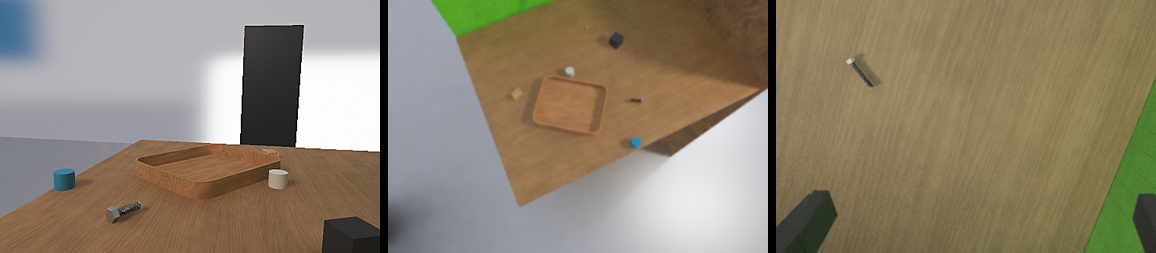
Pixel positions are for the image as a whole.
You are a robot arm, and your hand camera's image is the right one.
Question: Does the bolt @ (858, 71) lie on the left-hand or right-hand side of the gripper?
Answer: Left.

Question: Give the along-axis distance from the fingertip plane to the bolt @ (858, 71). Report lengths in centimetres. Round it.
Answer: 11 centimetres.

